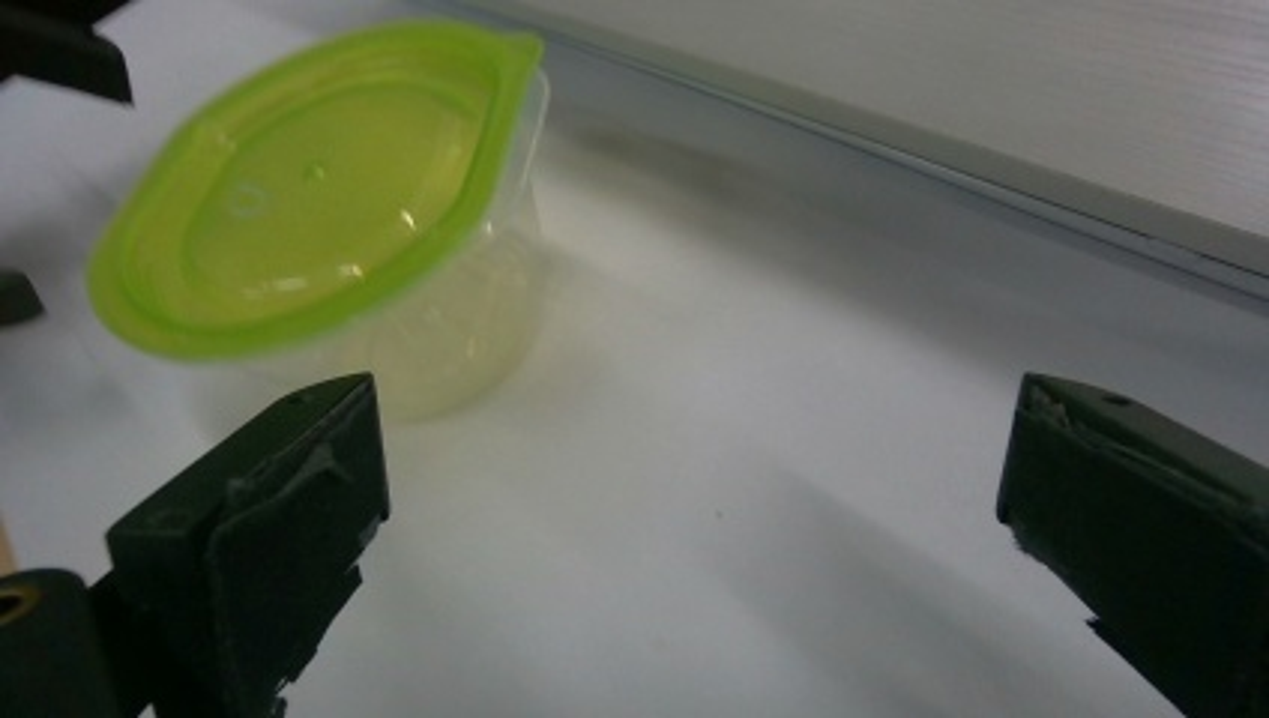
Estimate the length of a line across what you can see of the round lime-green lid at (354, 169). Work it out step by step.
Physical size ≈ 10.7 cm
Opposite edges: (94, 300), (528, 83)
Size in pixels = √((528 - 94)² + (300 - 83)²) = 485 px
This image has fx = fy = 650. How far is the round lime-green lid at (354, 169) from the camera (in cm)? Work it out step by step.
Distance = focal length · physical size / size in pixels = 650 · 10.7 / 485 = 14.3 cm
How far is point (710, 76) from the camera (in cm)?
20.8
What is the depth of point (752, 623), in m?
0.132
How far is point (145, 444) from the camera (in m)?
0.201
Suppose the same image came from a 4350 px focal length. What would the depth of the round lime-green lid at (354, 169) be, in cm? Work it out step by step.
Distance = focal length · physical size / size in pixels = 4350 · 10.7 / 485 = 96.0 cm
